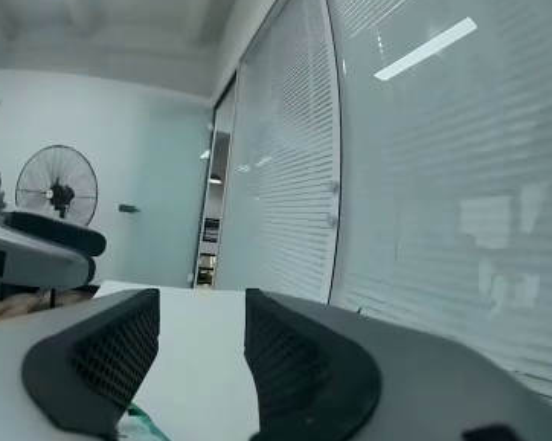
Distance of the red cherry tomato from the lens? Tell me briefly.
This image doesn't seem to have a red cherry tomato in it.
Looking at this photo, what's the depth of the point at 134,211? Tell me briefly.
It's roughly 2.00 m from the lens.
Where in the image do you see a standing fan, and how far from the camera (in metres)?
57,183, 1.20 m
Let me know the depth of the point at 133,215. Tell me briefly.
I'd estimate 2.04 m.
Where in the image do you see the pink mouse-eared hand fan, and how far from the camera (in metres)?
I'd need a view that shows the pink mouse-eared hand fan, and this one doesn't.
